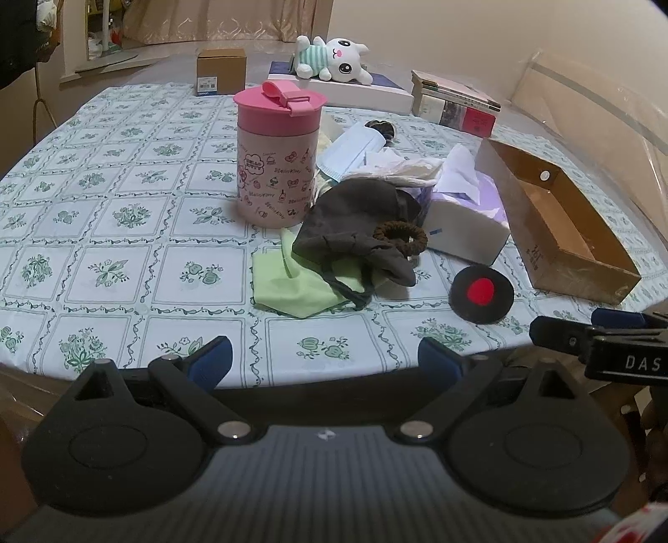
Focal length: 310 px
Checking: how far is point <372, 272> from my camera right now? 294 millimeters
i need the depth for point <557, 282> 315 millimeters
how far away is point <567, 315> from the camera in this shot 299 millimeters
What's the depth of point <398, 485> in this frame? 44 millimeters
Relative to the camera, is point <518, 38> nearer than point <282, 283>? No
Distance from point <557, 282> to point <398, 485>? 389 millimeters
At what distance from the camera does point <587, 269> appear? 292 millimeters
